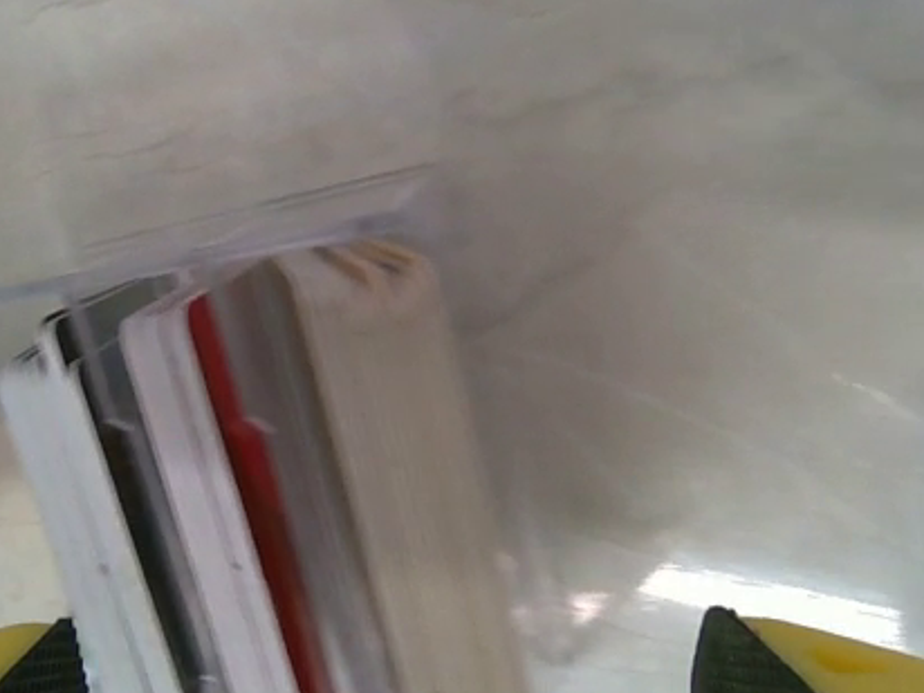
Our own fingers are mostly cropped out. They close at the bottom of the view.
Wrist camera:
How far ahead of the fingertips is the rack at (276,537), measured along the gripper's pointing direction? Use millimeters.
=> 26 mm
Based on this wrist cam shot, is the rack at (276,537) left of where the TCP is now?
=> Yes
